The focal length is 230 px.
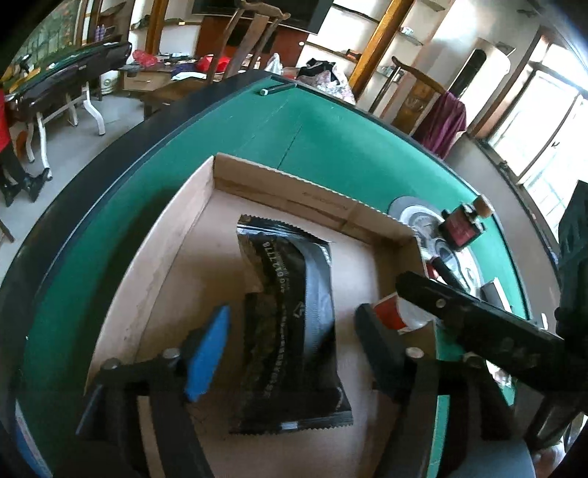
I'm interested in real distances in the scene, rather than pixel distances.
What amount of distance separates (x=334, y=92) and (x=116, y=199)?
5.723 ft

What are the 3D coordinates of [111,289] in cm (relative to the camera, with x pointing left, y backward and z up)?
(12.8, -11.9, -3.0)

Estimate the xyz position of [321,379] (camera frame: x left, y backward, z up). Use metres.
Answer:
(-0.014, -0.096, -0.064)

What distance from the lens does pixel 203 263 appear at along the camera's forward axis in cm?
15.0

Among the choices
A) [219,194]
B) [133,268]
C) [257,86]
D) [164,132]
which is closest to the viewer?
[133,268]

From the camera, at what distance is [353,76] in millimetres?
1502

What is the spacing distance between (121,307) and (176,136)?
0.219 meters

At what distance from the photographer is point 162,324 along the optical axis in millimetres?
118

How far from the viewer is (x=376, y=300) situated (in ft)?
0.594

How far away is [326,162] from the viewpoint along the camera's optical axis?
0.286m

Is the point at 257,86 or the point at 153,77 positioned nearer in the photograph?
the point at 257,86

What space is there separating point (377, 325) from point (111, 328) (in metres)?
0.133

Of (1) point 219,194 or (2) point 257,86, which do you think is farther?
(2) point 257,86

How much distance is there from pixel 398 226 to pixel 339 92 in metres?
1.691

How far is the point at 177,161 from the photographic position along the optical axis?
20.3cm

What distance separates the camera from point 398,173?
1.171 feet

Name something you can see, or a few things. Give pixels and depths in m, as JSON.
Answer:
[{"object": "shallow cardboard box", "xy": [294, 195], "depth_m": 0.190}, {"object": "black foil packet", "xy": [294, 312], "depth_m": 0.109}]

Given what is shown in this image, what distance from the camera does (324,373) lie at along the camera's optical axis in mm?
98
